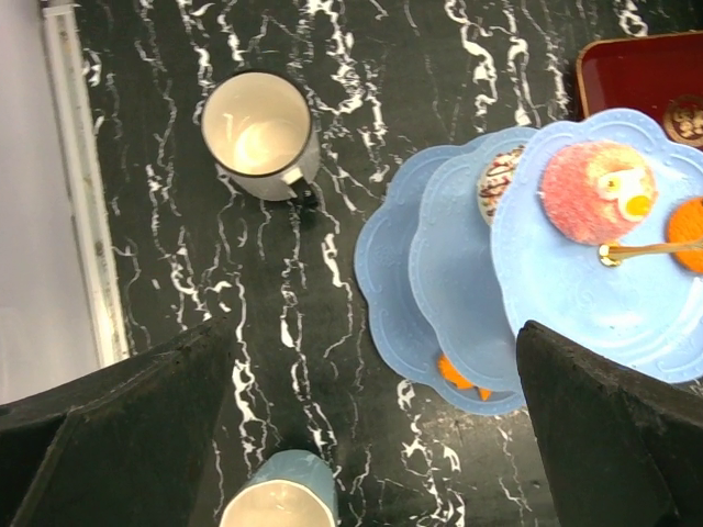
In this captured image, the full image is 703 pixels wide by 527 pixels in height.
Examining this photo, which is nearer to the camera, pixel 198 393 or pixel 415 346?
pixel 198 393

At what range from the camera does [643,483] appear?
7.4 cm

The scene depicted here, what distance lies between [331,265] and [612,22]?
38.8 centimetres

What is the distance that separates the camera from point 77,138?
0.494m

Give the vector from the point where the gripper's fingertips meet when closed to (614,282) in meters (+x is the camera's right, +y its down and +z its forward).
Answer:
(0.138, -0.009, 0.104)

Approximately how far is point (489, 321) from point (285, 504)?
19.6 cm

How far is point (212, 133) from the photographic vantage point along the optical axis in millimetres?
379

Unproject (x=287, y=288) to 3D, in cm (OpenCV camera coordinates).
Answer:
(-6.1, 2.4, 46.1)

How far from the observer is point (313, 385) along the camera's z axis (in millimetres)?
451

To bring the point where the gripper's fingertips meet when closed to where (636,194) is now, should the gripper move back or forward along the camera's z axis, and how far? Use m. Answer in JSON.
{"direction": "forward", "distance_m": 0.071}

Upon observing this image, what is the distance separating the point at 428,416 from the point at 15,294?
0.374 metres

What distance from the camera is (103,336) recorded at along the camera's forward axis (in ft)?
1.543

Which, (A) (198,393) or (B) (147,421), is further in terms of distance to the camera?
(A) (198,393)

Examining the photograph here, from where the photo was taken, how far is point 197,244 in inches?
18.36

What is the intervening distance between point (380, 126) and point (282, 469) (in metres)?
0.324

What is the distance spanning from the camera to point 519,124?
471 millimetres

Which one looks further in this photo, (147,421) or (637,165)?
(637,165)

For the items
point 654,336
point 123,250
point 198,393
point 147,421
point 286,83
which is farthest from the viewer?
point 123,250

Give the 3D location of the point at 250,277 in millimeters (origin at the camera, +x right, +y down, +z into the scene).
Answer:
(-95, 13, 462)

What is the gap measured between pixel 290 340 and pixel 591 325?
282 millimetres

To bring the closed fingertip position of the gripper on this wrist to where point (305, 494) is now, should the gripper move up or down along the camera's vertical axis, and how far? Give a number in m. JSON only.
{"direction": "down", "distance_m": 0.144}

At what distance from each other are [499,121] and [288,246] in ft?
0.806

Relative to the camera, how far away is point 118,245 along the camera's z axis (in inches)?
18.40

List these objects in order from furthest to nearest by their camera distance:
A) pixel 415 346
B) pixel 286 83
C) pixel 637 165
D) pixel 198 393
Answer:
pixel 415 346
pixel 286 83
pixel 637 165
pixel 198 393

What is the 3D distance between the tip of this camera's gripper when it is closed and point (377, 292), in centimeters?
30.0

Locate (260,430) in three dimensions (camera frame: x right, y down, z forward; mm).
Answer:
(-84, 157, 448)

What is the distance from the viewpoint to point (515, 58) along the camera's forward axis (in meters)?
0.478
